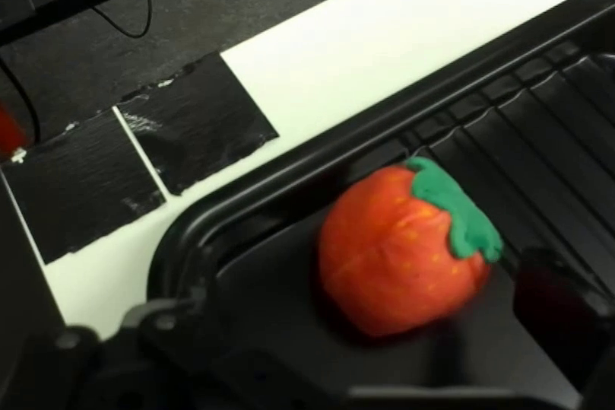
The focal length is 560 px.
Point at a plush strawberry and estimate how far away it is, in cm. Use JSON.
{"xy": [403, 255], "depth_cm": 15.9}
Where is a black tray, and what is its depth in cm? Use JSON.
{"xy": [589, 125], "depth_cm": 22.2}
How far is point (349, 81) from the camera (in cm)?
23.6
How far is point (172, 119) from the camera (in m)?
0.229
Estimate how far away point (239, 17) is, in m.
1.190
